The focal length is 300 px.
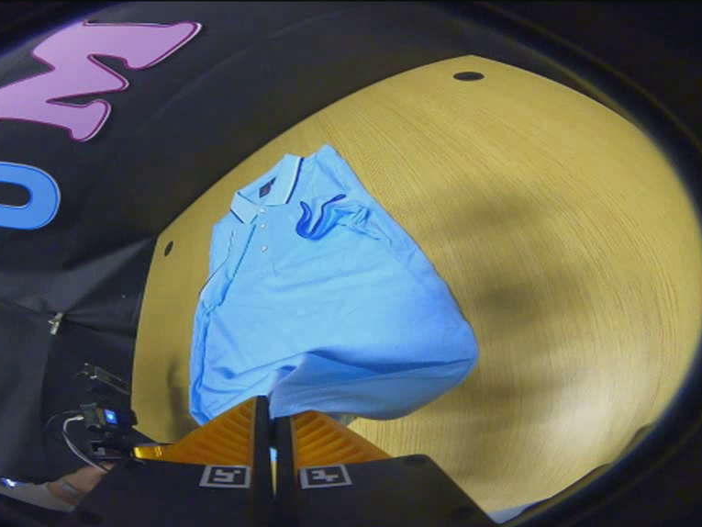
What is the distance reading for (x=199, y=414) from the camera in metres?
0.342

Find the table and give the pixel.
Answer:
(552, 223)

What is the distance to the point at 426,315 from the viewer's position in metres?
0.245

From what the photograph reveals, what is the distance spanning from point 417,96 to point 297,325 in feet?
1.295

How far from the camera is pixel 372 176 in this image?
0.355m

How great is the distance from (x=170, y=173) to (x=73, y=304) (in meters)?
0.597

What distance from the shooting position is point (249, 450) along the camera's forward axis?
0.078 metres

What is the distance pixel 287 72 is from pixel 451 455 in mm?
682

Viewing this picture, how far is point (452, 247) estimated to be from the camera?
0.850ft

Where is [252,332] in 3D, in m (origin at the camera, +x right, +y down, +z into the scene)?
(-0.125, 0.102, 0.352)

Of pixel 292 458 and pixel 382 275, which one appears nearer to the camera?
pixel 292 458

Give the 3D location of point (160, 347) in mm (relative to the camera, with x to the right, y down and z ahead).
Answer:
(-409, 210, 514)

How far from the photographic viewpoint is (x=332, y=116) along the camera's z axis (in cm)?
48.3

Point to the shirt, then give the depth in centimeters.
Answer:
[323, 313], 30.6 centimeters

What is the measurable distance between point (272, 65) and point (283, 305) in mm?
509

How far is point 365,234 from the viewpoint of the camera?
0.315 m

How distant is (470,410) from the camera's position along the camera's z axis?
7.46 inches

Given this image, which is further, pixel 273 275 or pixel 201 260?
pixel 201 260
